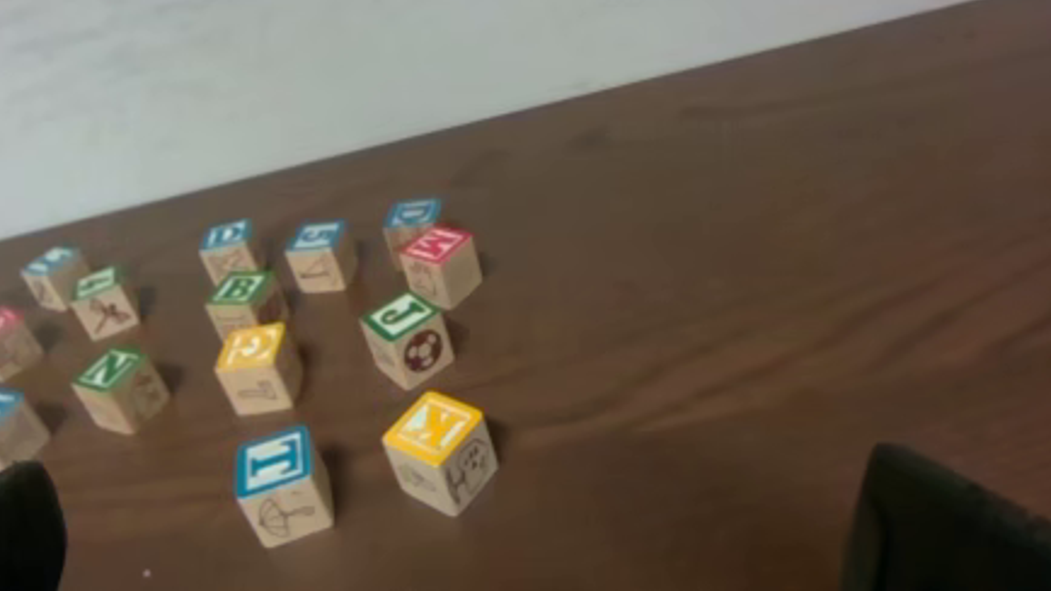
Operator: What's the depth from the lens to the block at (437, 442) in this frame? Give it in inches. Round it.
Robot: 12
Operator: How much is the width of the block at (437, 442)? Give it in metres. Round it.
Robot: 0.04
